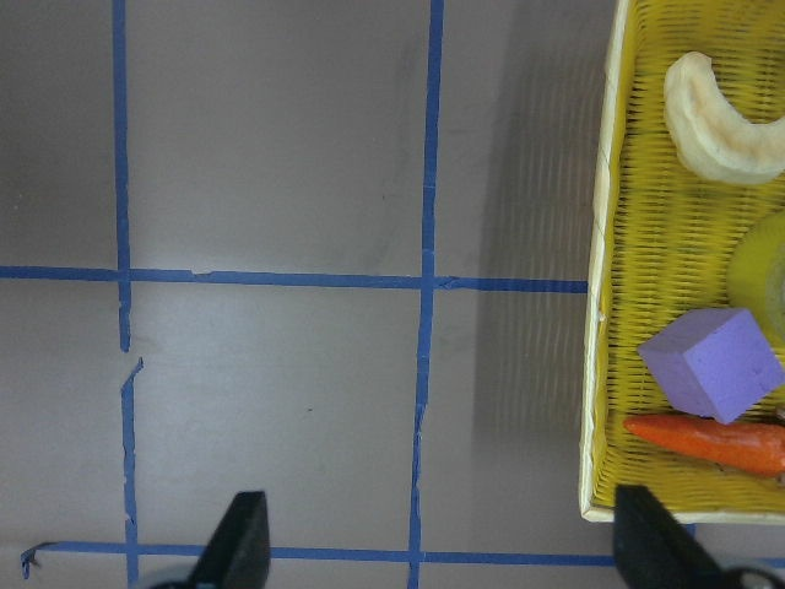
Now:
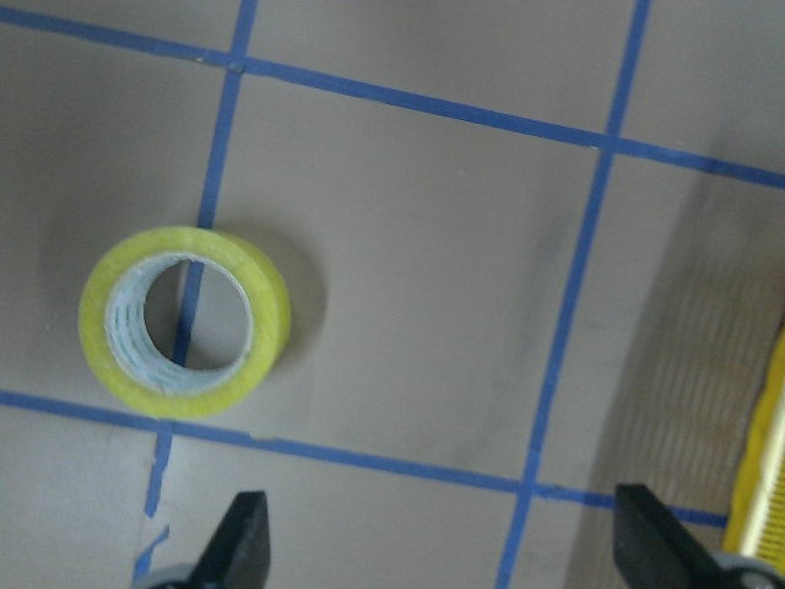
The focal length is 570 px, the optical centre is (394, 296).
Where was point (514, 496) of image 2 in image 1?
[418, 291]
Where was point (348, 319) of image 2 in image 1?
[252, 162]
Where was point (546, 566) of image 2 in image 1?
[456, 346]
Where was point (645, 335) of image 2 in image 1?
[504, 133]
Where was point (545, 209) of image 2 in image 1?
[397, 38]
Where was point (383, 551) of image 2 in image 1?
[317, 353]
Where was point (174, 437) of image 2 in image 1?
[132, 283]
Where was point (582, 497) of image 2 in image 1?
[476, 284]
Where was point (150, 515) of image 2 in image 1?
[126, 351]
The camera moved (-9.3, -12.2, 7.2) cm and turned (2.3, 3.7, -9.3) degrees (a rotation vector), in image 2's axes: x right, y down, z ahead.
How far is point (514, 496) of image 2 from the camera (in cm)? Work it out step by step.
Match in image 1: (418, 291)
Lens distortion: small
Corrected for the turn = (418, 291) rotated by (-2.3, -3.7, 9.3) degrees = (380, 315)
Disparity in y = 315 - 496 = -181 px
Pixels from centre = 315 - 296 = 19 px
Depth = (focal length * move down - pixels from centre * move ahead) / disparity = (570 * (-12.2) - 19 * 7.2) / (-181) = (-6954 - 136.8) / (-181) = -7090.8 / (-181) = 39.2 cm
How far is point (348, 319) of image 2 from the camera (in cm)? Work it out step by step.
Match in image 1: (252, 162)
Lens distortion: small
Corrected for the turn = (252, 162) rotated by (-2.3, -3.7, 9.3) degrees = (236, 160)
Disparity in y = 160 - 319 = -159 px
Pixels from centre = 160 - 296 = -136 px
Depth = (focal length * move down - pixels from centre * move ahead) / disparity = (570 * (-12.2) - (-136) * 7.2) / (-159) = (-6954 - (-979.2)) / (-159) = -5974.8 / (-159) = 37.6 cm
